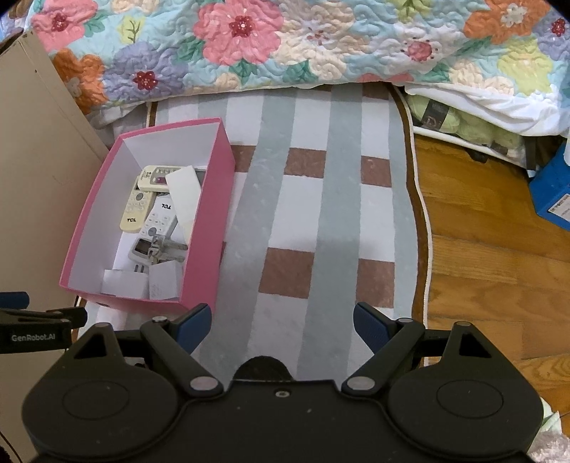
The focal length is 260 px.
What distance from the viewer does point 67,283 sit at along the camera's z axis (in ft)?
0.911

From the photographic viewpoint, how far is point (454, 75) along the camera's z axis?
11.90 inches

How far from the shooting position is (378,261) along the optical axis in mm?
355

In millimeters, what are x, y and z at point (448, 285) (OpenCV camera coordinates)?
(243, 57, 331)

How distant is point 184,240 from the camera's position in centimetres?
39.4

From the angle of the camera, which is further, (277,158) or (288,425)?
(277,158)

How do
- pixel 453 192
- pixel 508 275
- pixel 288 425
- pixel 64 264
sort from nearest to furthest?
pixel 288 425 → pixel 64 264 → pixel 508 275 → pixel 453 192

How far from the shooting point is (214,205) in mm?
346

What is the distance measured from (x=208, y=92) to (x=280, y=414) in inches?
20.02

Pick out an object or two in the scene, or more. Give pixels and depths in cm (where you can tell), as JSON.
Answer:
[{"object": "floral quilt", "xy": [285, 43], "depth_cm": 33.9}, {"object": "blue box", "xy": [552, 192]}]

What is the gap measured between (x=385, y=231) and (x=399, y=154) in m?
0.170

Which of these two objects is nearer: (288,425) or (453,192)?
(288,425)

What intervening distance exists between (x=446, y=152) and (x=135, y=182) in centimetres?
61.6

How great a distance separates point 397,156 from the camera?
0.435 meters

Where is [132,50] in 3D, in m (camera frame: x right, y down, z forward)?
(-0.242, -0.319, 0.290)

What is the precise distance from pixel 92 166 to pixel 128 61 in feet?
0.647

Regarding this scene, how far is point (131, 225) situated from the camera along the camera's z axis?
399 millimetres

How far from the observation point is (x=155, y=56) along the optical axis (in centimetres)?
31.5
